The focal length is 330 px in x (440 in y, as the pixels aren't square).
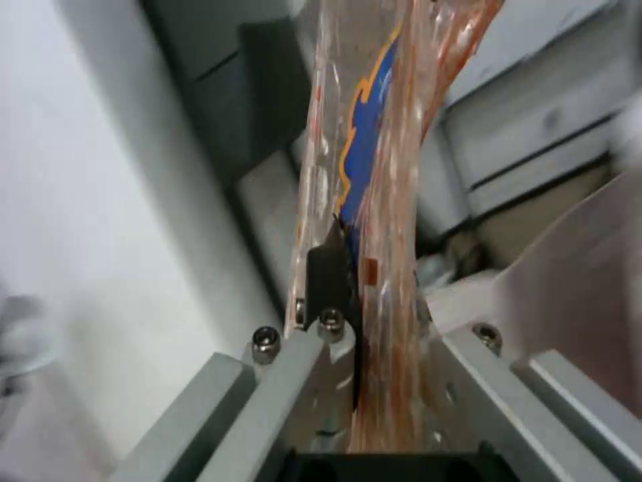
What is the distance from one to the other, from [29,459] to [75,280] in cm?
45.3

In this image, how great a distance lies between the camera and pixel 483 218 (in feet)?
8.800

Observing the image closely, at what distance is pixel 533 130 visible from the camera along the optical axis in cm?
252.0

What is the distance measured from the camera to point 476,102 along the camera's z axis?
2.520m

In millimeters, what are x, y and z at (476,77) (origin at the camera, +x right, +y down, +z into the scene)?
(1121, -875, 2335)

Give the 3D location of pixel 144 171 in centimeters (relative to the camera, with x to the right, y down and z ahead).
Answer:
(-38.1, -11.0, 70.0)

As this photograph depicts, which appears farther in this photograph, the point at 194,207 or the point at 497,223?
the point at 497,223

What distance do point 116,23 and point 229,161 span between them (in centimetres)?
34.3

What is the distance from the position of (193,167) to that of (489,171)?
2.508m

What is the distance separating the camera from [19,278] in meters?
0.803

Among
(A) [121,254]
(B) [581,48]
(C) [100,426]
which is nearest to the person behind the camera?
(A) [121,254]

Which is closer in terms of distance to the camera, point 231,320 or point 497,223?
point 231,320

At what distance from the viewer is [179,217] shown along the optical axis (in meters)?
0.762

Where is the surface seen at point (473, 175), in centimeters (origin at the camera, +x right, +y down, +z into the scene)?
(126.0, -40.3, 268.9)

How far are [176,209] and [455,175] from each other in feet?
7.818

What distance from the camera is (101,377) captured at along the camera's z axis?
0.858 meters

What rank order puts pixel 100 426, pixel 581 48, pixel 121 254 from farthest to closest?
pixel 581 48
pixel 100 426
pixel 121 254

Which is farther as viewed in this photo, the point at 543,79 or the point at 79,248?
the point at 543,79

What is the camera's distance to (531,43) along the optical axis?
2.224 m

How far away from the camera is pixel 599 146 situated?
244.2 cm

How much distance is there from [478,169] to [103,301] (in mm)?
2677

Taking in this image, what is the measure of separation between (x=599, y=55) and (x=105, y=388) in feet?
10.519

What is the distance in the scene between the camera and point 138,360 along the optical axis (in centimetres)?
81.7
